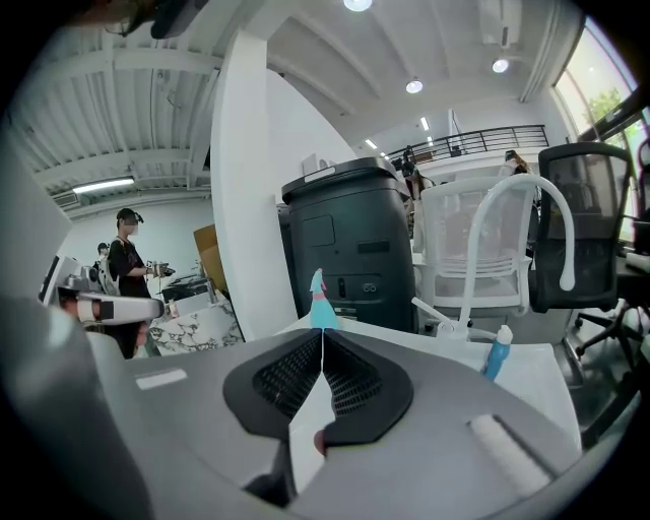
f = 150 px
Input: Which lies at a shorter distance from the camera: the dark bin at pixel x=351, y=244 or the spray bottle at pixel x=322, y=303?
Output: spray bottle
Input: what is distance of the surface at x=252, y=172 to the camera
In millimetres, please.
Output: 577
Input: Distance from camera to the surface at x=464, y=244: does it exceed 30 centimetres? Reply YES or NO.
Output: YES.
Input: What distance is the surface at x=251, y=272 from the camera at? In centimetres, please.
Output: 57.7
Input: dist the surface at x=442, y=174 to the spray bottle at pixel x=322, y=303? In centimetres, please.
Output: 573.2
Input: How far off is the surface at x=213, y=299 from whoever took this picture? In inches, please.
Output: 33.4
